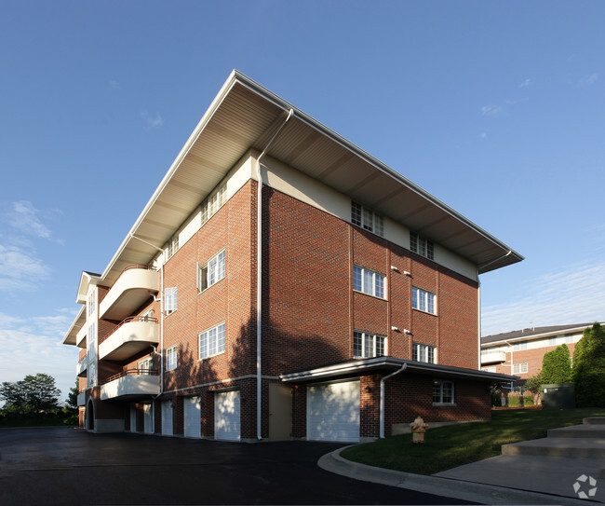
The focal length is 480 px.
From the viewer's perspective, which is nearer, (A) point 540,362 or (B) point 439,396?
(B) point 439,396

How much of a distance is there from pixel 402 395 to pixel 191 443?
8.67 m

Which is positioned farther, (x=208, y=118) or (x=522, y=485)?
(x=208, y=118)

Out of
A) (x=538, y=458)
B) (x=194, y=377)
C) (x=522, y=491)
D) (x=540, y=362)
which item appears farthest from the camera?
(x=540, y=362)

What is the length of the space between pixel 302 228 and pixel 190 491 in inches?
542

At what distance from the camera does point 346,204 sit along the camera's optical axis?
23406 mm

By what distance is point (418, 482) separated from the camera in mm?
8781

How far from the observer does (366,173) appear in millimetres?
21812

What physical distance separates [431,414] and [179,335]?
13756 millimetres

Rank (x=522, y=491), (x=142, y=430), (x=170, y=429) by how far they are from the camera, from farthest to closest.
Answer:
(x=142, y=430), (x=170, y=429), (x=522, y=491)

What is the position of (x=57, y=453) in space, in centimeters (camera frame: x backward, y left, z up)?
(-1592, 815, -665)

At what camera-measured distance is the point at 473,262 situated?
32.7 m

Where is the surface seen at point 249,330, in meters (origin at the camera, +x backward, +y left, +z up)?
(-18.19, 2.00, -2.93)

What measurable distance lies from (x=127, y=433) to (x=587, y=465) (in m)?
30.1

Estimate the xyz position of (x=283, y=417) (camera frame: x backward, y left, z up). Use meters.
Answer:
(-18.80, 0.75, -6.42)

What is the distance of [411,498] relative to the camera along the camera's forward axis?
7.81m

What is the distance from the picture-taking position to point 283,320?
63.2ft

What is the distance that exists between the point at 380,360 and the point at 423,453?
15.1ft

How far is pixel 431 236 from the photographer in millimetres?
28547

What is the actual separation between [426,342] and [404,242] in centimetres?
569

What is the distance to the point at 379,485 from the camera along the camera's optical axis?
891 centimetres

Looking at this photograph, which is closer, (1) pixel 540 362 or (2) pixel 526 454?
(2) pixel 526 454

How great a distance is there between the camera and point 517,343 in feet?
188
